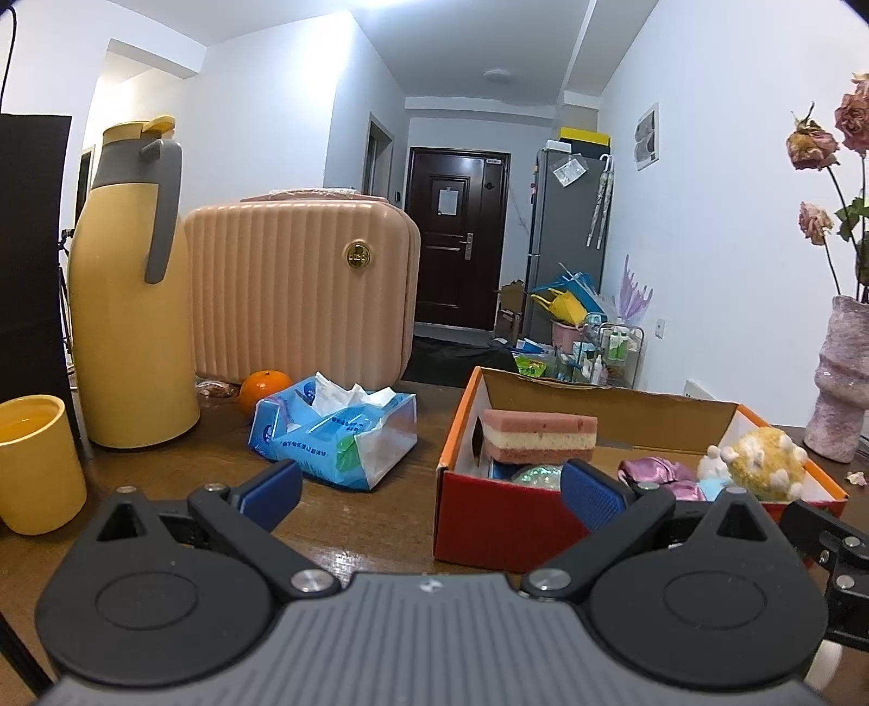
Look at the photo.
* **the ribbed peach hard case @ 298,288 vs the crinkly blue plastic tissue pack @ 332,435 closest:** The crinkly blue plastic tissue pack.
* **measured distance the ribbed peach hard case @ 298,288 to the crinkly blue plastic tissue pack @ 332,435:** 7 inches.
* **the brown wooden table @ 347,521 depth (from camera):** 11 inches.
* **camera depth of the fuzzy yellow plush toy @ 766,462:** 9 inches.
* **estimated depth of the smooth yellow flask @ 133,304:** 11 inches.
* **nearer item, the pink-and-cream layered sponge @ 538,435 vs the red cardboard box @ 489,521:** The red cardboard box.
